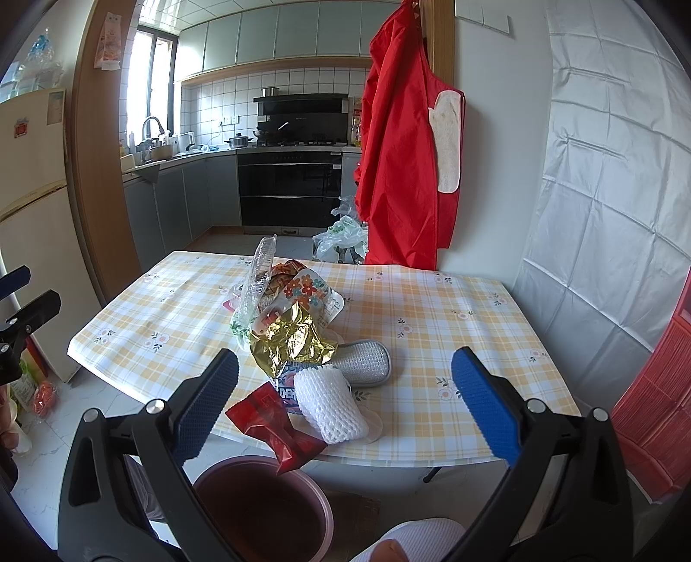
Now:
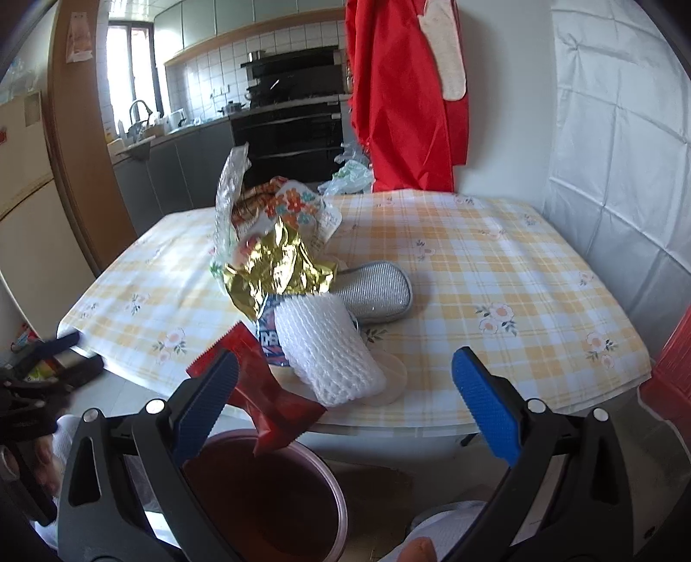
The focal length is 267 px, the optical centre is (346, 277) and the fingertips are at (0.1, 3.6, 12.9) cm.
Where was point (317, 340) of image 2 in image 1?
[326, 401]
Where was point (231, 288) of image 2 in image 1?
[255, 350]
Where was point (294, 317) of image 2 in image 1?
[310, 384]
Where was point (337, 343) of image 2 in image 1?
[338, 403]
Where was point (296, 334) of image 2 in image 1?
[312, 396]
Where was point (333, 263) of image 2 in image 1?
[335, 341]
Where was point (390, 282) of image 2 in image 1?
[375, 357]
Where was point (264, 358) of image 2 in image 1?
[284, 407]
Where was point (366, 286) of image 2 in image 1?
[357, 359]
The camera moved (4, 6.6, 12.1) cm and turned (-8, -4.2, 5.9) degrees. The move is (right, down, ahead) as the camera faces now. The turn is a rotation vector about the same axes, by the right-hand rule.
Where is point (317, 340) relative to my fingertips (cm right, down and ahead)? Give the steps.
Same point in image 1: (326, 401)
Lens distortion: small
Corrected for the turn = (326, 401) rotated by (8, 4.2, -5.9) degrees = (356, 358)
Shift in x = 356 − 317 = 39 px
Pixels from centre = 356 − 346 = 10 px
Depth = (focal length × move right − pixels from centre × move ahead) ÷ shift = (267 × 4 − 10 × 12.1) ÷ 39 = (1068 − 121) ÷ 39 = 947 ÷ 39 = 24.3 cm
Right of the camera ≈ -2.7 cm
Down from the camera ≈ 5.9 cm
Offset = (right, down, depth) − fingertips = (-2.7, 5.9, 24.3) − (0.1, 3.6, 12.9) = (-2.8, 2.3, 11.4) cm
If I closed now, would that point be between the fingertips? no
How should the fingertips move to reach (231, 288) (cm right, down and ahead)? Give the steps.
Same point in image 1: (255, 350)
Lens distortion: small
Corrected for the turn = (255, 350) rotated by (8, 4.2, -5.9) degrees = (284, 318)
Shift in x = 284 − 231 = 53 px
Pixels from centre = 284 − 346 = -62 px
Depth = (focal length × move right − pixels from centre × move ahead) ÷ shift = (267 × 4 − (-62) × 12.1) ÷ 53 = (1068 − (-750.2)) ÷ 53 = 1818.2 ÷ 53 = 34.3 cm
Right of the camera ≈ -15.8 cm
Down from the camera ≈ 1.5 cm
Offset = (right, down, depth) − fingertips = (-15.8, 1.5, 34.3) − (0.1, 3.6, 12.9) = (-15.9, -2.1, 21.4) cm
If I closed now, would that point be between the fingertips? no
